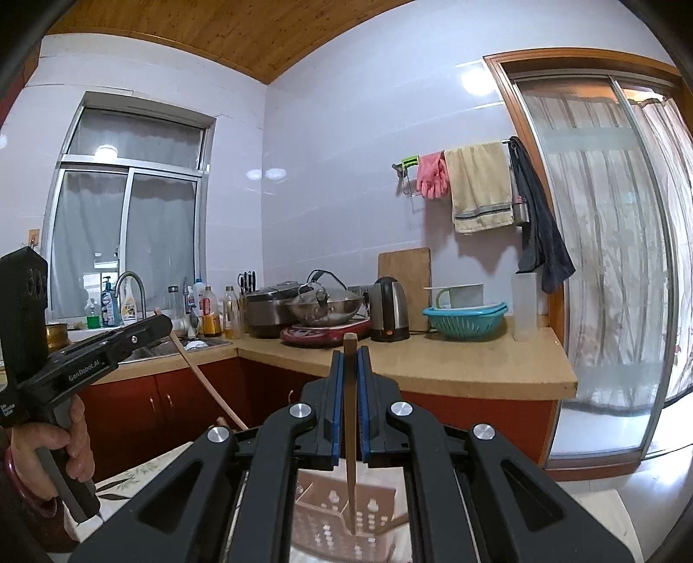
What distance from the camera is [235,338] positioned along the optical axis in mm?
1183

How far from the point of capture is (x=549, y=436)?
0.389 meters

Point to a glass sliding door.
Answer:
[607,269]

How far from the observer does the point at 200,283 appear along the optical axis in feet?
4.686

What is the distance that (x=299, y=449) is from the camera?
0.070 meters

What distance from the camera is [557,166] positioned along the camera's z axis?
0.887m

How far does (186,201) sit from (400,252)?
150.2 cm

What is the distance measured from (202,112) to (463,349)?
211.1 cm

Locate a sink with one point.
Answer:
(147, 351)

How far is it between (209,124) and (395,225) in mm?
1615

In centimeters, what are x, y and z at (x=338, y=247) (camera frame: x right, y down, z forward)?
(-5.6, -23.5, 139.6)

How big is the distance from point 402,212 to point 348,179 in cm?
38.1

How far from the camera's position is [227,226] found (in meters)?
1.600

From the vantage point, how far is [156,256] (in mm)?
1377

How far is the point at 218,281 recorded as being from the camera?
153.4 centimetres

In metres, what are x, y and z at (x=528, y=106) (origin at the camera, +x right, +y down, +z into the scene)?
(0.960, -0.998, 0.914)

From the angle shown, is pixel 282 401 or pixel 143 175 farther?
pixel 143 175

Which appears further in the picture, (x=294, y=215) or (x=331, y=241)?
(x=294, y=215)
